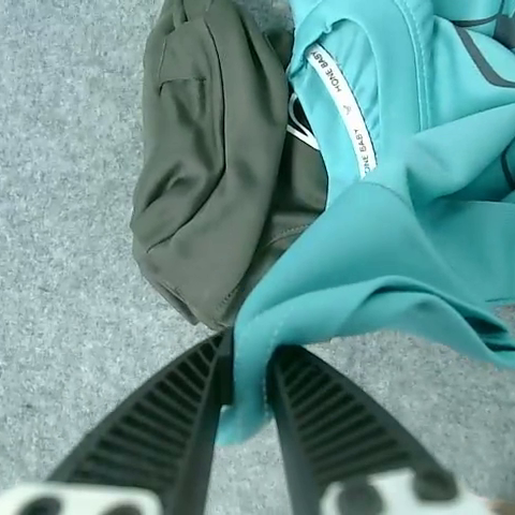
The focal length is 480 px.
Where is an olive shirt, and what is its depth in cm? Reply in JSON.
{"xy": [215, 173], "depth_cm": 25.4}
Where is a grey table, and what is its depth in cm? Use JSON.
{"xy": [32, 268], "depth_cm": 33.8}
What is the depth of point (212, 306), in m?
0.261
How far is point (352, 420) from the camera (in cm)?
9.4
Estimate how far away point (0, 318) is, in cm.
34.6
